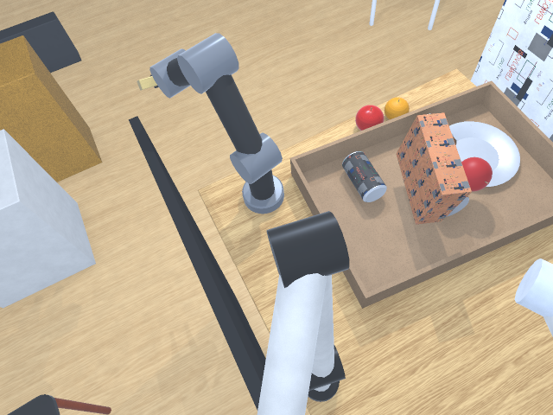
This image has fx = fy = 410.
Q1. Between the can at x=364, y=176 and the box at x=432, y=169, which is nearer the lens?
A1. The box.

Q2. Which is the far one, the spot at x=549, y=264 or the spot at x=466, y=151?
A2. The spot at x=466, y=151.

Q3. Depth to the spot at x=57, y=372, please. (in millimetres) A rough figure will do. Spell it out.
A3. One thousand eight hundred seven millimetres.

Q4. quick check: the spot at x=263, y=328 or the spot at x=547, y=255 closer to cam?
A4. The spot at x=547, y=255.

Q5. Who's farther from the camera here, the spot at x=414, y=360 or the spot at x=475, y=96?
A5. The spot at x=475, y=96.

